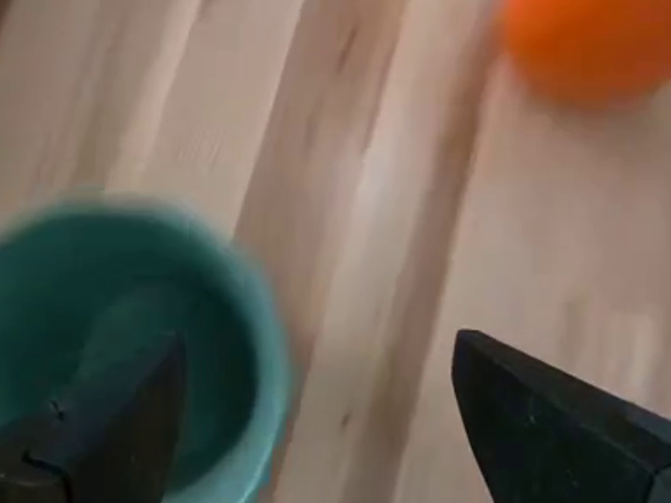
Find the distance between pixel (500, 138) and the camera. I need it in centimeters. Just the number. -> 24.7
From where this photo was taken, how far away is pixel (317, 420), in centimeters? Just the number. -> 21.7
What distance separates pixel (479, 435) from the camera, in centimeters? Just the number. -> 9.9
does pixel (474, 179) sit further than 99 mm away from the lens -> yes
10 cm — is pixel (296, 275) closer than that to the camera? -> no
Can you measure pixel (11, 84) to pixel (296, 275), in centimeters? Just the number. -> 14.5
